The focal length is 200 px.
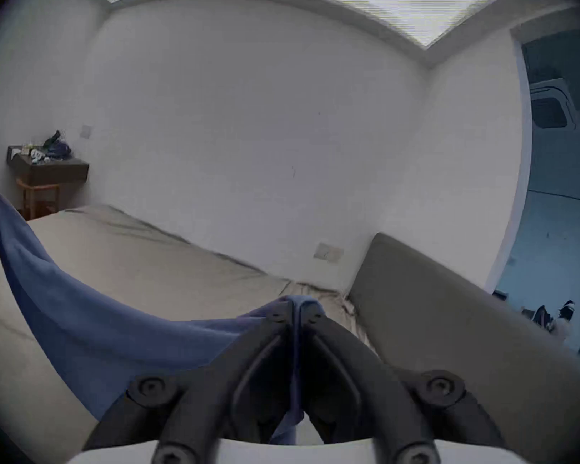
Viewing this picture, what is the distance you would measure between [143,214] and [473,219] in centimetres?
185.1

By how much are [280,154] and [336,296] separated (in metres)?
0.971

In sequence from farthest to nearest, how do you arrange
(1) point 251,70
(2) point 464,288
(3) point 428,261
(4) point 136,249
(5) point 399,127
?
(5) point 399,127
(1) point 251,70
(4) point 136,249
(3) point 428,261
(2) point 464,288

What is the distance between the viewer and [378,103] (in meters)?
1.065

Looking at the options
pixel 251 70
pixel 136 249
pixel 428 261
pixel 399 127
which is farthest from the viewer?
pixel 399 127

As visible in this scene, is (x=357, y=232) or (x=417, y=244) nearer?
(x=417, y=244)

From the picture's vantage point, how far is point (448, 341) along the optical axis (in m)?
0.473

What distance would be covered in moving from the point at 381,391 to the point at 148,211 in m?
1.519

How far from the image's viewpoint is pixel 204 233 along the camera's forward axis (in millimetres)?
1229

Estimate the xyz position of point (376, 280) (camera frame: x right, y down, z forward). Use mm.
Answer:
(487, 277, 1063)

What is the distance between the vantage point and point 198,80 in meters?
0.980

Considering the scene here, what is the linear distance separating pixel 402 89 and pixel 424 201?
838 mm

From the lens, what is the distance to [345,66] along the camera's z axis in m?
0.995

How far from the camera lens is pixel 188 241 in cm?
123.7

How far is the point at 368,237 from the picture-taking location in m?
1.282

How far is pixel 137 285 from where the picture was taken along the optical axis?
0.667 meters

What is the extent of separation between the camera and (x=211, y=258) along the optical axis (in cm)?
118.1

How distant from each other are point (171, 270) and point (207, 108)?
0.966m

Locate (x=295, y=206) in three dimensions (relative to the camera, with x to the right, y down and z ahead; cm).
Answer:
(3.5, -15.0, 121.3)

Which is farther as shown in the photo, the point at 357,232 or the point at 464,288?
the point at 357,232

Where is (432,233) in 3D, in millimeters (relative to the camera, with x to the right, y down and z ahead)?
(675, 17, 810)

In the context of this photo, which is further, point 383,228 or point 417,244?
point 383,228

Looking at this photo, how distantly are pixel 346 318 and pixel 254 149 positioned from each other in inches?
43.80
